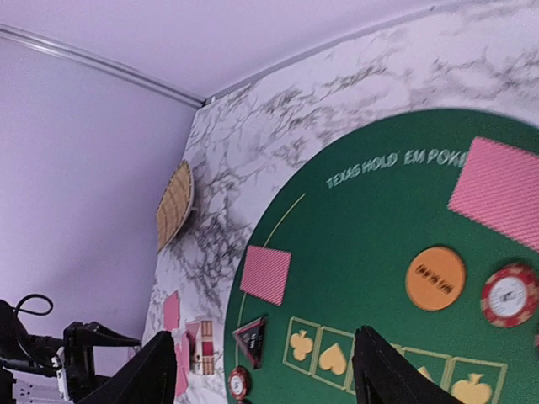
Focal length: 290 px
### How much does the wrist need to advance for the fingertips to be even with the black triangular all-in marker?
17.3 centimeters

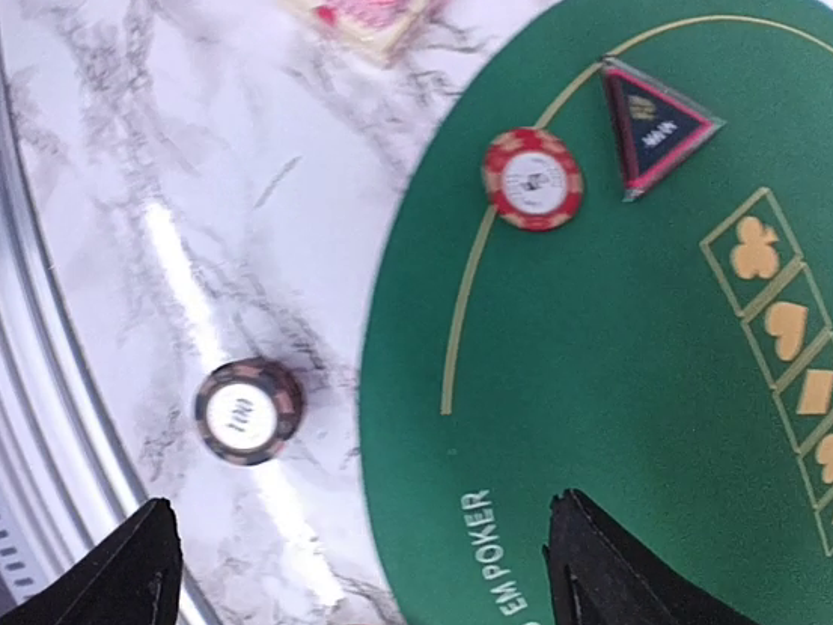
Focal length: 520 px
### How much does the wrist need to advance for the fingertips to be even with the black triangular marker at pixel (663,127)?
15.3 centimeters

